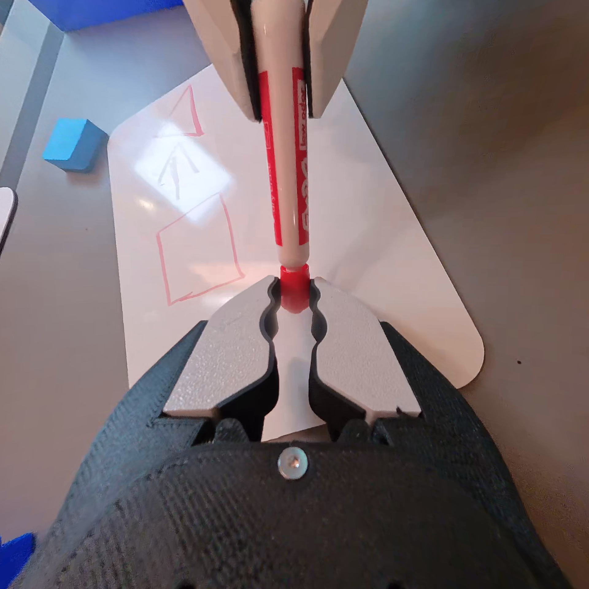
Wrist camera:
What's the depth to the marker at (288, 191)?
Answer:
104 mm
What's the depth of the cap at (293, 293) in this frame?
Answer:
131 mm
Estimate, in the real 3D scene, the distance from the cap at (293, 293) to the marker at (288, 191).
Answer:
51 mm
As seen in the photo, which lies farther from the camera: the whiteboard at (366, 222) or pixel (326, 328)?
Answer:
the whiteboard at (366, 222)
Need depth of pixel (171, 311) from the camera.
Answer:
192 mm
